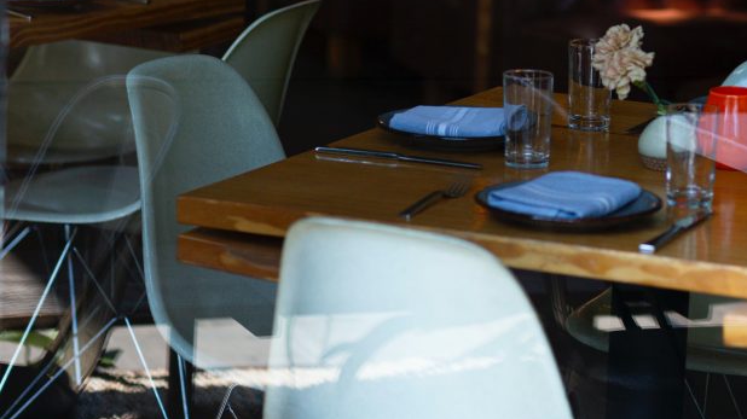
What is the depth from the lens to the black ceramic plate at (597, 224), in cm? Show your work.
Edges: (476, 199), (660, 209)
Actual size across the view ~ 22.1 cm
Size in pixels = sqrt((660 - 476)**2 + (209 - 199)**2) = 184 px
Focal length ~ 3340 px
Distance = focal length * actual size / size in pixels = 3340 * 22.1 / 184 = 401.2 cm
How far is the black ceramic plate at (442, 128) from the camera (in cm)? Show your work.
Edges: (379, 125), (505, 127)
Actual size across the view ~ 16.3 cm
Size in pixels = sqrt((505 - 379)**2 + (127 - 125)**2) = 126 px
Distance = focal length * actual size / size in pixels = 3340 * 16.3 / 126 = 432.1 cm
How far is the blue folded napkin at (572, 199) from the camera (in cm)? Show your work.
Edges: (484, 196), (640, 195)
Actual size across the view ~ 18.7 cm
Size in pixels = sqrt((640 - 484)**2 + (196 - 195)**2) = 156 px
Distance = focal length * actual size / size in pixels = 3340 * 18.7 / 156 = 400.4 cm
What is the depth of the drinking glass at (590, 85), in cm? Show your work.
Edges: (590, 39), (590, 132)
Actual size across the view ~ 12.5 cm
Size in pixels = 132 - 39 = 93 px
Distance = focal length * actual size / size in pixels = 3340 * 12.5 / 93 = 448.9 cm
